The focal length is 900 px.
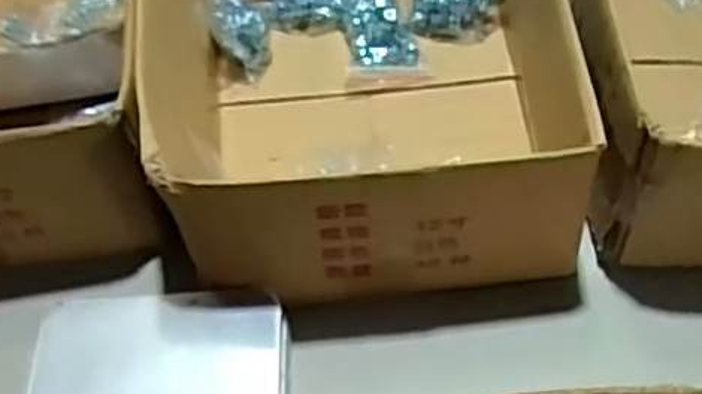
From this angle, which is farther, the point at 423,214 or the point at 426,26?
the point at 426,26

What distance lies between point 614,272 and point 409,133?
0.604ft

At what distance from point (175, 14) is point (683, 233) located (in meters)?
0.365

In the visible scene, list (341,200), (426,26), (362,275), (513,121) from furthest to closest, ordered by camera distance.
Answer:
(426,26), (513,121), (362,275), (341,200)

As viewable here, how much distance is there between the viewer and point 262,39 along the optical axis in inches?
27.90

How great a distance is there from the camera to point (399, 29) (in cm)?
70.8

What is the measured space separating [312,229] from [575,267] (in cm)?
18.4

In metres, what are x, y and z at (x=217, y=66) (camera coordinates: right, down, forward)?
(-0.103, -0.101, 0.720)

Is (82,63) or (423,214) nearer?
(423,214)

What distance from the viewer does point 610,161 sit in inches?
21.37

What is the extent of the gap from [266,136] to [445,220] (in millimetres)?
209

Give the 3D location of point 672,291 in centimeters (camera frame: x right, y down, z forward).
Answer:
(21.2, 6.2, 57.4)

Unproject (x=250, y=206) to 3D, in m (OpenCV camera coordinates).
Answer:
(-0.055, 0.006, 0.505)

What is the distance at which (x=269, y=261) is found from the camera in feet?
1.775

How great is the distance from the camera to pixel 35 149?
0.533 meters

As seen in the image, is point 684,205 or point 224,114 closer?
point 684,205

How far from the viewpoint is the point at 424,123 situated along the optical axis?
2.182 feet

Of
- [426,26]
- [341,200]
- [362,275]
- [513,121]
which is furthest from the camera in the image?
[426,26]

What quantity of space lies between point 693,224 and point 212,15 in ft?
1.214

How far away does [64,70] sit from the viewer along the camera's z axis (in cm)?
68.5

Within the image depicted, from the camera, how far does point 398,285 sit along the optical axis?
22.22 inches

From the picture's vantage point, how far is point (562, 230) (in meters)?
0.539

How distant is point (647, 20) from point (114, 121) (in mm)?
436
